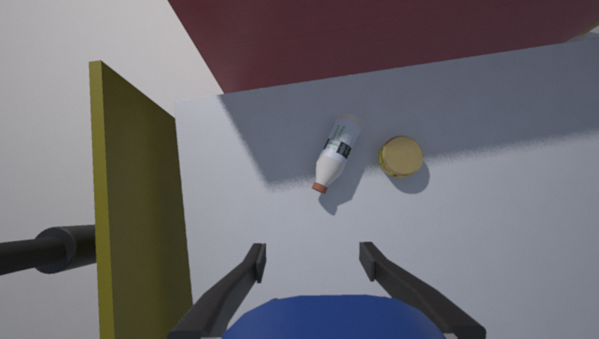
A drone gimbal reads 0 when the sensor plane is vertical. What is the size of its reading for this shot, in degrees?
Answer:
81°
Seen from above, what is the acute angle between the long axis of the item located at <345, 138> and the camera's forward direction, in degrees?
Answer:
21°
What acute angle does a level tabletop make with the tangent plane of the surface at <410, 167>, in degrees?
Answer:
1°
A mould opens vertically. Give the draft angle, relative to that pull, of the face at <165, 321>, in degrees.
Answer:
0°
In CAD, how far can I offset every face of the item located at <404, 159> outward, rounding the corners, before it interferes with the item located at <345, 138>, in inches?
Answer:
2 inches
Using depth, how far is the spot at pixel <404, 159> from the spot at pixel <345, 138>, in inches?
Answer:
5 inches
